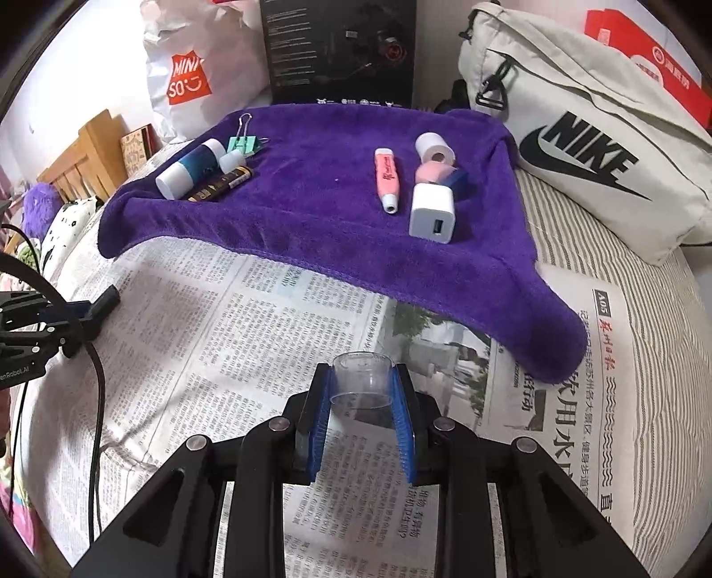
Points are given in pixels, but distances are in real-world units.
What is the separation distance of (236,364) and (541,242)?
8.81 inches

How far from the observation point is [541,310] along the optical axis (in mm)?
108

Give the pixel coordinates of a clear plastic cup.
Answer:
(362,379)

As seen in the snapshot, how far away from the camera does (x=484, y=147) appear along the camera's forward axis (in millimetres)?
210

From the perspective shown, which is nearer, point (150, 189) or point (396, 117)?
point (150, 189)

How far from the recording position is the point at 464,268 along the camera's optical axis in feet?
0.389

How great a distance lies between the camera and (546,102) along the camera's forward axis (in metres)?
0.155

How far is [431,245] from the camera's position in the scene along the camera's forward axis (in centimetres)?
12.1

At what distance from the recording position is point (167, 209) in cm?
16.2

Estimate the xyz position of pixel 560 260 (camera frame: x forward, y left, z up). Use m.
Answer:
(0.165, -0.149, 0.031)

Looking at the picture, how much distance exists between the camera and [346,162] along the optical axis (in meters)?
0.227

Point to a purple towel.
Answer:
(311, 213)

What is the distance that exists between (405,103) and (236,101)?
24.5 centimetres

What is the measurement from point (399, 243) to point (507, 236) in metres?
0.062

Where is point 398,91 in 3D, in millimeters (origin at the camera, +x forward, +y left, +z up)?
(278, -48, 276)

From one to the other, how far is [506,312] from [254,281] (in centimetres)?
14.4

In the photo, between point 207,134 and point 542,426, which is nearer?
point 542,426

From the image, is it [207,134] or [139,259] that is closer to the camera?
[139,259]

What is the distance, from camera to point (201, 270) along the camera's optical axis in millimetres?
169
